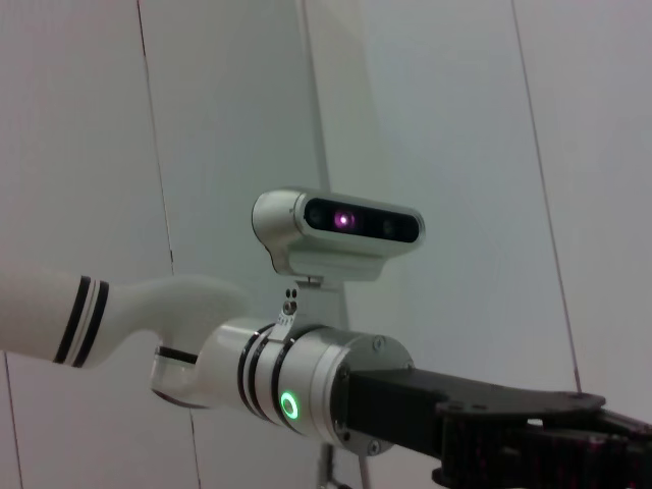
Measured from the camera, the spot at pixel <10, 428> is 113 centimeters away.
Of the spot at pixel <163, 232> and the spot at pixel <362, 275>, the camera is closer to the spot at pixel <362, 275>.
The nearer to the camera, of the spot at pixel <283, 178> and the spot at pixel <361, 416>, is the spot at pixel <361, 416>.
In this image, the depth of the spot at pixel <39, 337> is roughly 42 centimeters.
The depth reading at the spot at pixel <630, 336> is 52 centimeters.
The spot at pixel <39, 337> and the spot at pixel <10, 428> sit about 85 centimeters from each other.
